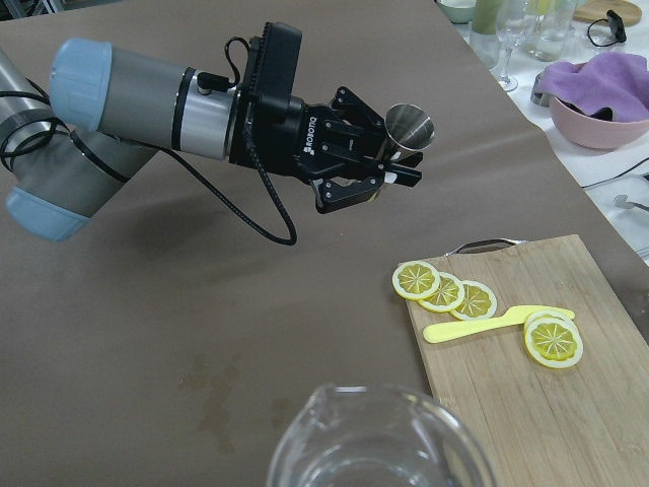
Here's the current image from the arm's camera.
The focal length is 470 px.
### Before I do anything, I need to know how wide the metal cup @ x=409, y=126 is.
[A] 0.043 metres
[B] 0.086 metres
[A] 0.043 metres

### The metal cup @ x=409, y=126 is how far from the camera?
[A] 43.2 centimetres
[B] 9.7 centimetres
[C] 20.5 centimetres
[A] 43.2 centimetres

